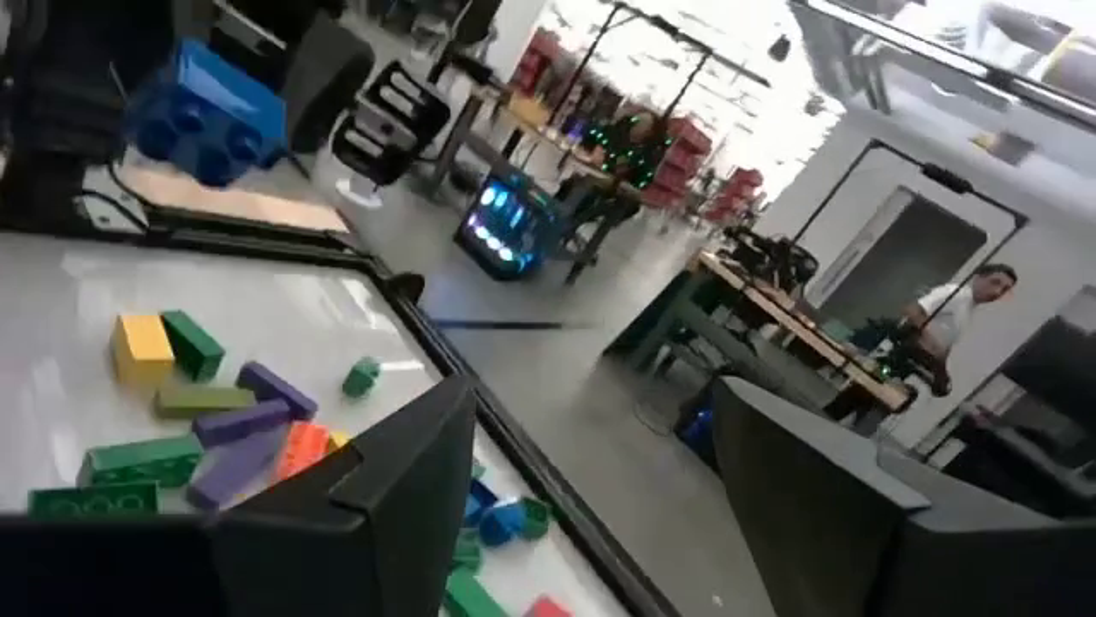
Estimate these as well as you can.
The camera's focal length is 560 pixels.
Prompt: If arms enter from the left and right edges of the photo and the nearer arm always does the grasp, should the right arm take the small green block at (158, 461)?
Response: no

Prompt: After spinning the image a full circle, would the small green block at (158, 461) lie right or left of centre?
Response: left

